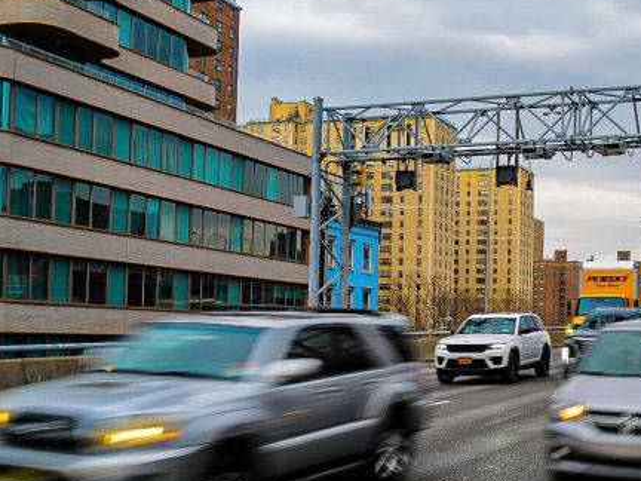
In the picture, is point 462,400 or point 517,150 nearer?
point 462,400

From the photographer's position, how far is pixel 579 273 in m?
37.8

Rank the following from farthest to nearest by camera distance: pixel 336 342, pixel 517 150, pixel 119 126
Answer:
pixel 119 126
pixel 517 150
pixel 336 342

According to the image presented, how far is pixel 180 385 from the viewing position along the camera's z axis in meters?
6.87

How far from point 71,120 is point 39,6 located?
4.86 meters

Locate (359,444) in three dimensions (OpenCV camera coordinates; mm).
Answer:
(340, 1750, 8356)

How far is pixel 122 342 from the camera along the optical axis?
812 cm

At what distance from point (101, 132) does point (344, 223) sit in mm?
15726

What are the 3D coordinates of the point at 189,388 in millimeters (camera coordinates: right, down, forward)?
(-898, 1015, 6791)

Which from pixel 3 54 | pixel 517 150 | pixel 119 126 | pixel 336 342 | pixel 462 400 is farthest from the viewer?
pixel 119 126

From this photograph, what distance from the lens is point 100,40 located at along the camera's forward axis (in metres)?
44.2

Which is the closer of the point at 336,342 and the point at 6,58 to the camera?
the point at 336,342

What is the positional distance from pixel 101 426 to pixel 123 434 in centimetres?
14

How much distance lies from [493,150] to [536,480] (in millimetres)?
21564

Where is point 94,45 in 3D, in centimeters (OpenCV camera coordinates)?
(-1009, -874, 4427)

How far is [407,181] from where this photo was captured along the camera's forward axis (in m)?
31.9

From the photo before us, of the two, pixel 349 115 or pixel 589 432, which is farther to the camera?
pixel 349 115

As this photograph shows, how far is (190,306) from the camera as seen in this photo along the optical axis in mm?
51303

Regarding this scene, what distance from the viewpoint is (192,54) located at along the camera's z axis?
192ft

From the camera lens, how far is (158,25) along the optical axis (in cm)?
5296

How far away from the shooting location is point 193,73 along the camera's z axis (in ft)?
183

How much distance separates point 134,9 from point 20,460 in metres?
46.9

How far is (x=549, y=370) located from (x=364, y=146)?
9.44 m
